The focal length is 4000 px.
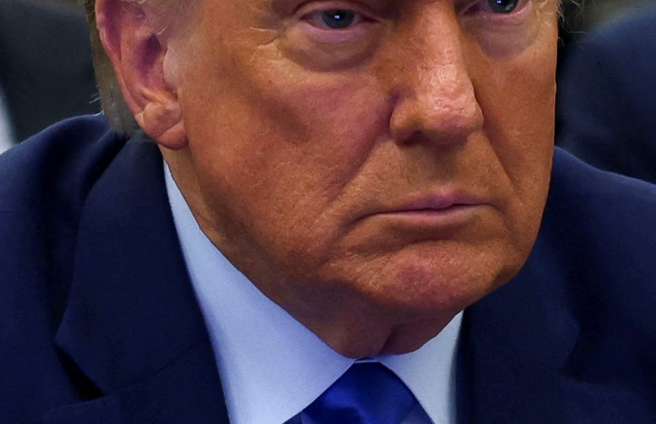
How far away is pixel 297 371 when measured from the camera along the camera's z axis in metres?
3.38

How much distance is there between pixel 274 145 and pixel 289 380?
0.87 feet

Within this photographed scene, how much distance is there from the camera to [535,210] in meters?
3.27

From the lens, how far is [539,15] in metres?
3.29

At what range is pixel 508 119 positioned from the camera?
3215mm

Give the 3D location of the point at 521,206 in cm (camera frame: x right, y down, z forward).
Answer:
(16, 0, 324)

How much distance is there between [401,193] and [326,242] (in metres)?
0.08

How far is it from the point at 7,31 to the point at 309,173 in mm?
2638

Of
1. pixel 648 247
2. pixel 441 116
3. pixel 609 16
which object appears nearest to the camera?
pixel 441 116

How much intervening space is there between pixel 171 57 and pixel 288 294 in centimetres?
22

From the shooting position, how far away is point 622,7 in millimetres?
9427

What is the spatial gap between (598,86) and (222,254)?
2090 millimetres

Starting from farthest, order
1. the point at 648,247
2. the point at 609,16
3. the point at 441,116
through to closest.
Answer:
the point at 609,16 > the point at 648,247 > the point at 441,116

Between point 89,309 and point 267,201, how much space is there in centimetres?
24

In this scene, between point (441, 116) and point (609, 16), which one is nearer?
point (441, 116)

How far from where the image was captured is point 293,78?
3.15m

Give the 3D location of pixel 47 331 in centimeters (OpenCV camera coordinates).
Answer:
(-23, 10, 334)

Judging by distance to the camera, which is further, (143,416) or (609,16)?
(609,16)

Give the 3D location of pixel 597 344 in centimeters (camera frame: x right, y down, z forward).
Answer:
(24, 12, 364)

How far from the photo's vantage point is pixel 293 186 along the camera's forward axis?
3.20 meters

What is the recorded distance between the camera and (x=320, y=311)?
3345mm

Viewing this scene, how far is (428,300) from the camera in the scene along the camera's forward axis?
3154 mm

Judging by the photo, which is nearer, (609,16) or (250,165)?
(250,165)
